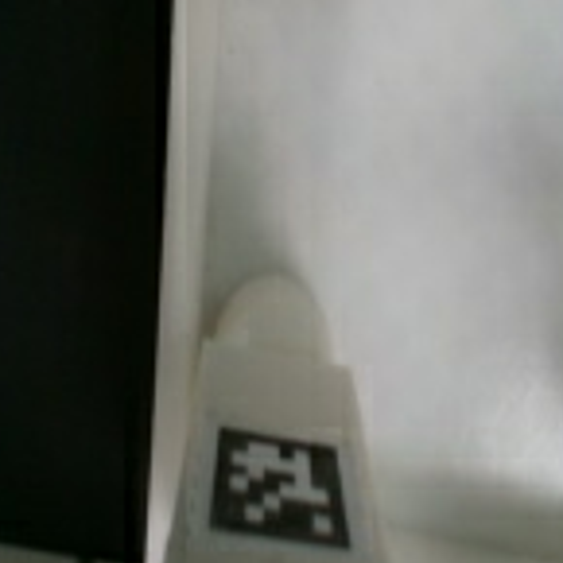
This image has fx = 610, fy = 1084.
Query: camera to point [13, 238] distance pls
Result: 15.9 cm
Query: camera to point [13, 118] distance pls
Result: 15.4 cm
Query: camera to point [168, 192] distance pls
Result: 15.2 cm
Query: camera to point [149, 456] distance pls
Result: 16.8 cm
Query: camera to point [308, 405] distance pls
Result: 11.3 cm
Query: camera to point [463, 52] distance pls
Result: 15.1 cm
